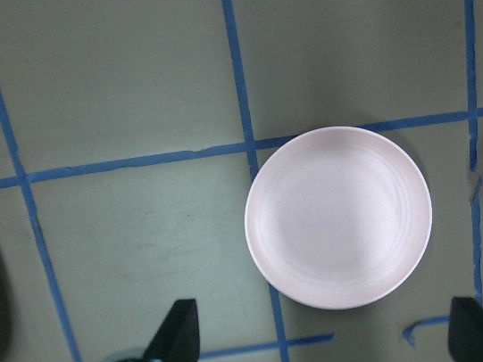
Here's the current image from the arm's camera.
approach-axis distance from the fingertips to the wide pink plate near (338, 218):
296 mm
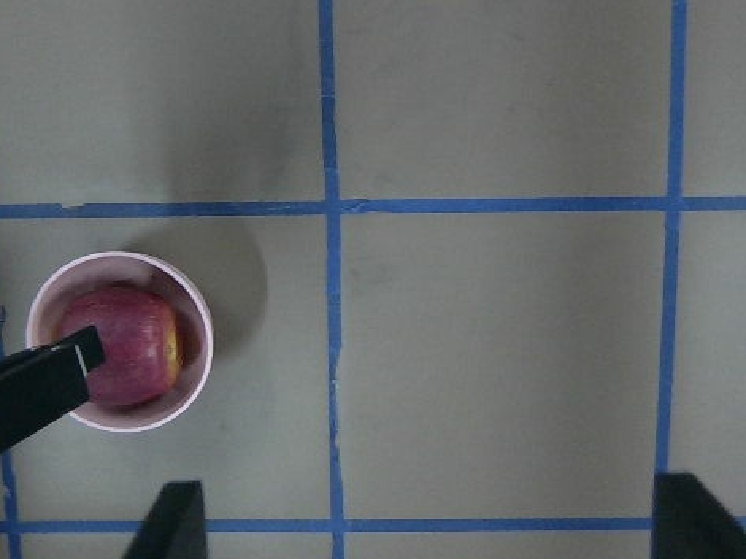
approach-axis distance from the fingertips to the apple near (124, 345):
300 mm
